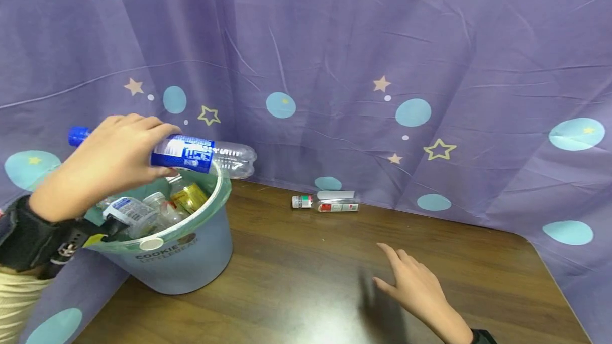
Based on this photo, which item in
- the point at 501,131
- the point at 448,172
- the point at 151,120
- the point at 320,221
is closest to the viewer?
the point at 151,120

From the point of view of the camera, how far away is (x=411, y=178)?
648mm

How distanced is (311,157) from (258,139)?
0.162 m

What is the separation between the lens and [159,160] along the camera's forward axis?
311 mm

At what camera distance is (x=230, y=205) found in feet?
2.405

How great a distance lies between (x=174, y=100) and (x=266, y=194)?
0.404 meters

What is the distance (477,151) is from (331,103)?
1.146 ft

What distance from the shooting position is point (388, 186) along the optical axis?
0.710 m

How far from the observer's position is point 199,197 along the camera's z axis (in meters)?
0.536

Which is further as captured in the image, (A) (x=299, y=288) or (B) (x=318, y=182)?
(B) (x=318, y=182)

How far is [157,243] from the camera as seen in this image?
0.338 meters

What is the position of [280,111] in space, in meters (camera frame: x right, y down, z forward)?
(-0.063, -0.164, 0.568)

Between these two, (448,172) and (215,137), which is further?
(215,137)

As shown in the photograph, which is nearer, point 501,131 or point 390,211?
point 501,131

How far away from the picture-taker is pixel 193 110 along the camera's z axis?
0.626 meters

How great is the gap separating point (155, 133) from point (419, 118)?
1.685 feet

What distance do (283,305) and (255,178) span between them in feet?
1.444

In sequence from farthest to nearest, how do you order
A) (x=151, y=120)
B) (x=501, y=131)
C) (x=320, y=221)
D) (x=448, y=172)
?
(x=320, y=221)
(x=448, y=172)
(x=501, y=131)
(x=151, y=120)

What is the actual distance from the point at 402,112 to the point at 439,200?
32.0 centimetres

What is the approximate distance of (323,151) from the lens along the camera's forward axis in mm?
649

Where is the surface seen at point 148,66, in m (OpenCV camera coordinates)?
(-0.318, -0.236, 0.458)

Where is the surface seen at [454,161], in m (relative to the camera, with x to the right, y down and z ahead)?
(0.356, -0.028, 0.584)

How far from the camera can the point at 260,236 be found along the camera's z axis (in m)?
0.651
